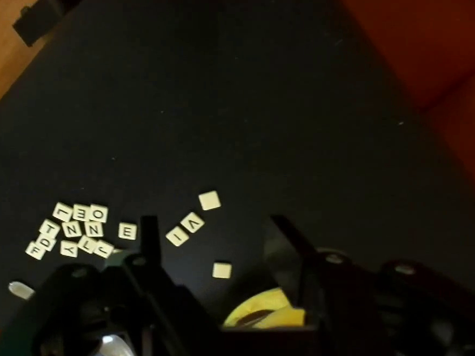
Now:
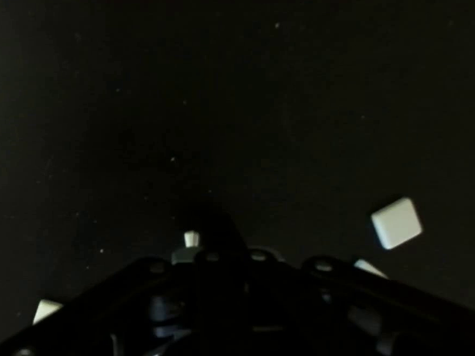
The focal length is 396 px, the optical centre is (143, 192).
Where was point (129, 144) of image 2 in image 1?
[93, 144]
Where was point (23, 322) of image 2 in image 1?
[50, 203]
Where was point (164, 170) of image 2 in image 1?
[107, 156]
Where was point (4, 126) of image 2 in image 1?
[46, 132]
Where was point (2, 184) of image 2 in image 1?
[44, 152]
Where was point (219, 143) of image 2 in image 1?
[130, 149]
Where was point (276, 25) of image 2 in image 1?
[158, 105]
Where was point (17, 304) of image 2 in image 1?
[48, 196]
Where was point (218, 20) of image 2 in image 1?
[133, 101]
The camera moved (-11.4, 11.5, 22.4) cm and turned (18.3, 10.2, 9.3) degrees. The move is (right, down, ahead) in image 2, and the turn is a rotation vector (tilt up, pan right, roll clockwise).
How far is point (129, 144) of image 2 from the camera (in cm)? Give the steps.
Match in image 1: (93, 144)
Lens distortion: small
With the camera's turn undone = (93, 144) rotated by (-18.3, -10.2, -9.3) degrees = (20, 288)
Disparity in y = 288 − 144 = 144 px
Pixels from centre = 288 − 192 = 96 px
Depth = (focal length × move down − pixels from centre × move ahead) ÷ disparity = (396 × 11.5 − 96 × 22.4) ÷ 144 = (4554 − 2150.4) ÷ 144 = 2403.6 ÷ 144 = 16.7 cm
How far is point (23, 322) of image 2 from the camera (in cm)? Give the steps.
Match in image 1: (50, 203)
Lens distortion: small
With the camera's turn undone = (50, 203) rotated by (-18.3, -10.2, -9.3) degrees = (-24, 364)
Disparity in x = -24 − 23 = -47 px
Pixels from centre = -24 − 143 = -167 px
Depth = (focal length × move right − pixels from centre × move ahead) ÷ disparity = (396 × (-11.4) − (-167) × 22.4) ÷ (-47) = (-4514.4 − (-3740.8)) ÷ (-47) = -773.6 ÷ (-47) = 16.5 cm
